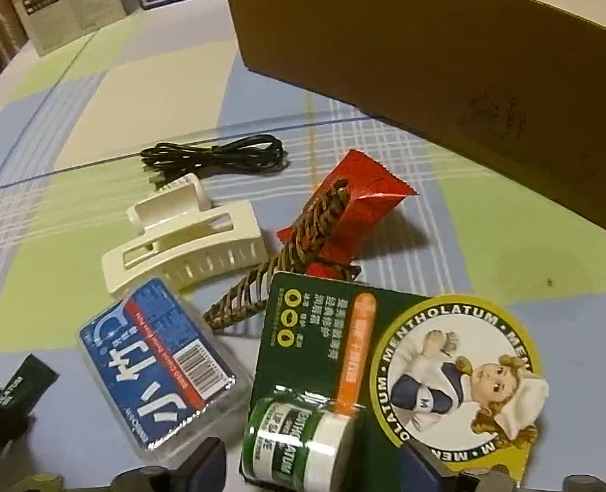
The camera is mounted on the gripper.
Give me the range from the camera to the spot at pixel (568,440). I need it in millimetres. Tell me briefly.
Looks like 174 millimetres.
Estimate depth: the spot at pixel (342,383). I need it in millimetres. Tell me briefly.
179 millimetres, roughly.
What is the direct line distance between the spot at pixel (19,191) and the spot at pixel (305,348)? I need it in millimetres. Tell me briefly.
Estimated: 311 millimetres.
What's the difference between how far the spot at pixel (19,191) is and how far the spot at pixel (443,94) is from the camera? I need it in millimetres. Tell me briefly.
Depth difference is 81 millimetres.
